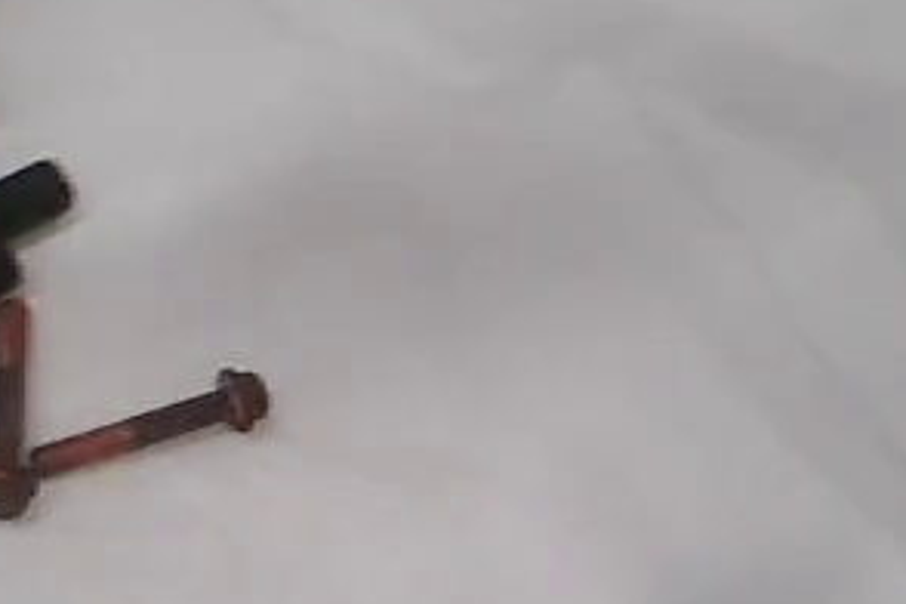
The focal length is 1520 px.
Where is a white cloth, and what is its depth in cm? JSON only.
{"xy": [771, 334], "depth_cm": 55.4}
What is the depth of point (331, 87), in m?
0.54
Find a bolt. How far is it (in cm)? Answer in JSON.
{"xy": [238, 402], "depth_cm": 44.4}
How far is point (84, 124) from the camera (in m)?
0.49
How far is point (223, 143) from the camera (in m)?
0.51
